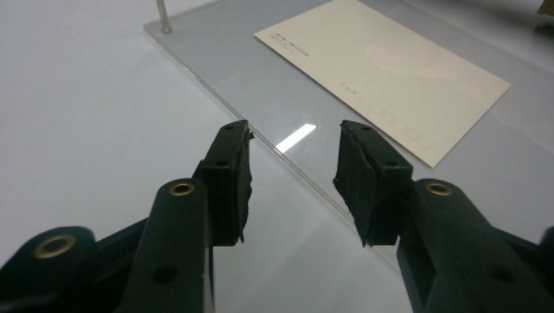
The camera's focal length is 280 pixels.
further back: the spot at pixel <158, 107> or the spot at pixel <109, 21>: the spot at pixel <109, 21>
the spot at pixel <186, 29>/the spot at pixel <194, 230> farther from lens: the spot at pixel <186, 29>
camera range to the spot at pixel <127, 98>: 20 centimetres
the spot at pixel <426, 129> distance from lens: 20 centimetres
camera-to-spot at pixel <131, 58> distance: 23 centimetres
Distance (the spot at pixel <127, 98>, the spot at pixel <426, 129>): 22 centimetres
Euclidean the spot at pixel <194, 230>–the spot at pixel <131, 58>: 22 centimetres
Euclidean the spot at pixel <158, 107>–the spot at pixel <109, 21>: 13 centimetres
